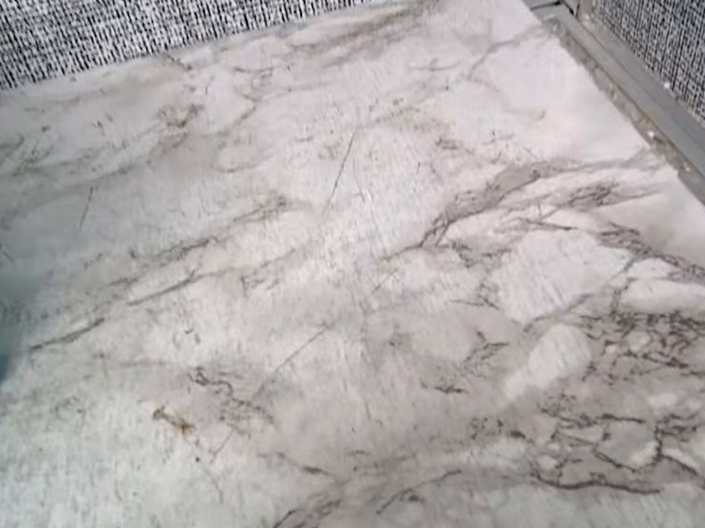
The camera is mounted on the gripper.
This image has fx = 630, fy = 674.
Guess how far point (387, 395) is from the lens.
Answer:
22.5 centimeters
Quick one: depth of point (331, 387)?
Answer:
23.1 centimeters
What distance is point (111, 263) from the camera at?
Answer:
29.9 centimeters
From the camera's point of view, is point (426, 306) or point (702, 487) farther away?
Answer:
Point (426, 306)
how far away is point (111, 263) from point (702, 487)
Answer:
25.2 centimeters
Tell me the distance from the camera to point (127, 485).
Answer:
22.0 centimeters
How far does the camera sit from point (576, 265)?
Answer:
24.9 centimeters
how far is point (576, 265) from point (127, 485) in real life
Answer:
18.3 centimeters
